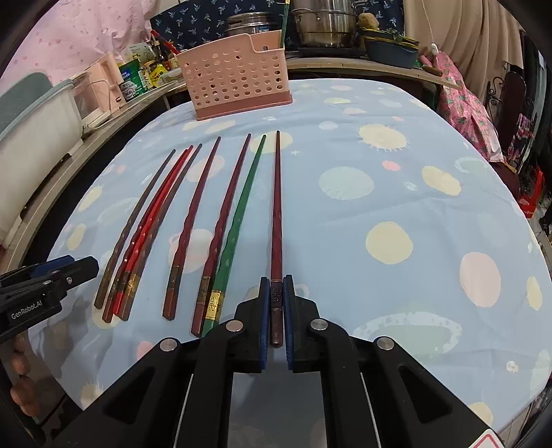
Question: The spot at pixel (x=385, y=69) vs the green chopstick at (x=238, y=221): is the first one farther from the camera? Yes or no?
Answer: yes

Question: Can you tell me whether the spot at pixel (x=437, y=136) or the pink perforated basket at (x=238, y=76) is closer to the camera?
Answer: the spot at pixel (x=437, y=136)

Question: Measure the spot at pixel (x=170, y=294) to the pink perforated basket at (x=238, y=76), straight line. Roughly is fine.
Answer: 34 centimeters

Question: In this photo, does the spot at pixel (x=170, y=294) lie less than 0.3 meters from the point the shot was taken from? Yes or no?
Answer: yes

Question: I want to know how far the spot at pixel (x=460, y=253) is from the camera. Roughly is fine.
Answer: 12 centimeters

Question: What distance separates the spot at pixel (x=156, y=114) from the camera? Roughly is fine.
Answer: 54 centimeters

